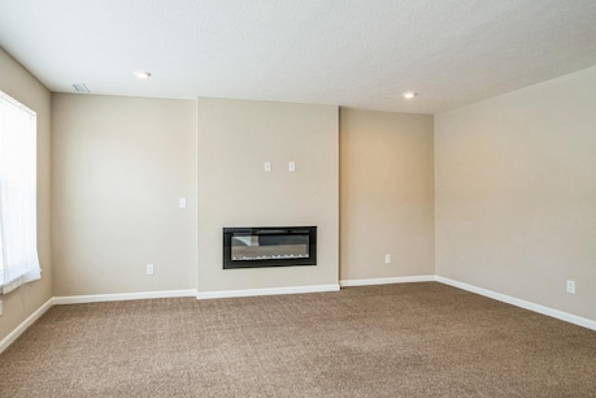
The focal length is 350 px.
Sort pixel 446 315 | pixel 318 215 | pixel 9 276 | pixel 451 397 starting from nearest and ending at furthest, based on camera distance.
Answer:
pixel 451 397 → pixel 9 276 → pixel 446 315 → pixel 318 215

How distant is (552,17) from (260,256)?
3644 millimetres

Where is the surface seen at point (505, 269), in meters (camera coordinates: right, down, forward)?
(2.51, 0.86, 4.61)

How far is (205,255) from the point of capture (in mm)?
4395

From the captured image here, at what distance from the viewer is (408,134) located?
217 inches

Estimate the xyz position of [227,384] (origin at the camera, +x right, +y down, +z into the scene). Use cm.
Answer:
(-49, 127, 241)

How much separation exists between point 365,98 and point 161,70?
2544 mm

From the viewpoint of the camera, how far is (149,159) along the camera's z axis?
14.2 feet

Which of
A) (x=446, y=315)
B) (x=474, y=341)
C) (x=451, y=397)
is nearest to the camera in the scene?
(x=451, y=397)

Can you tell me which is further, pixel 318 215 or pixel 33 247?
pixel 318 215

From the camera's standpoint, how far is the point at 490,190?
4792mm

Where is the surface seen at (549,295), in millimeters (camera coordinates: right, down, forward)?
(2695, 1041, 4124)

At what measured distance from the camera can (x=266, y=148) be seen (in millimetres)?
4644

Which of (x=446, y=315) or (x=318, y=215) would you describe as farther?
(x=318, y=215)

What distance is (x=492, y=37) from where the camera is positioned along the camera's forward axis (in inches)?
113

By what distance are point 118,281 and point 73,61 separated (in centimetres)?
261

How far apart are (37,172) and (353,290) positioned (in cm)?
414

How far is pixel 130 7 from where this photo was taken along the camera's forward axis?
218 centimetres

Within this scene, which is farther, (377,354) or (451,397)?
(377,354)

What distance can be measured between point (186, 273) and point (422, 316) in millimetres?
2862

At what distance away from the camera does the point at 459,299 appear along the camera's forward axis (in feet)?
15.2

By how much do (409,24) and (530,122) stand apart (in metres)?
2.52

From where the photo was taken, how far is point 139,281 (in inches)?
170
